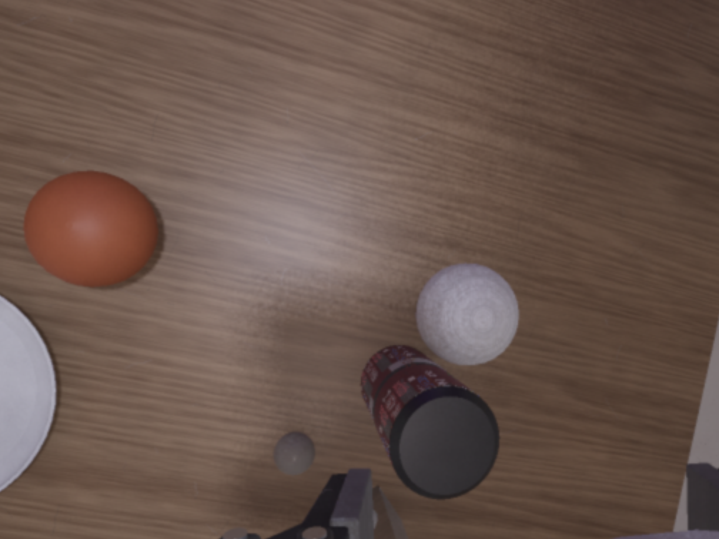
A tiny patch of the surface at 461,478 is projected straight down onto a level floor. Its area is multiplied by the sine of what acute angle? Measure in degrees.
90 deg
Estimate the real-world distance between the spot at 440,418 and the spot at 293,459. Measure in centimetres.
14 cm
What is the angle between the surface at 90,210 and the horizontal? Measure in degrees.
22 deg
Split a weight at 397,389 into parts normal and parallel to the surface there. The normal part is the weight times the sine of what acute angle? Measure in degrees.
0 deg
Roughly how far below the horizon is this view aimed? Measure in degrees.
84 deg
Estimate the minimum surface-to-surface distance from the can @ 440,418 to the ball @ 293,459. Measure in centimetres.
4 cm
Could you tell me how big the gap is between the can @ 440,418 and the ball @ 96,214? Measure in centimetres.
15 cm
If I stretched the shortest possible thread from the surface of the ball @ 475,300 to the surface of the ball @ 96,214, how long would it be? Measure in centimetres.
16 cm
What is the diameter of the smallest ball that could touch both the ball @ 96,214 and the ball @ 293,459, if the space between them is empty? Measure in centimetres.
14 cm
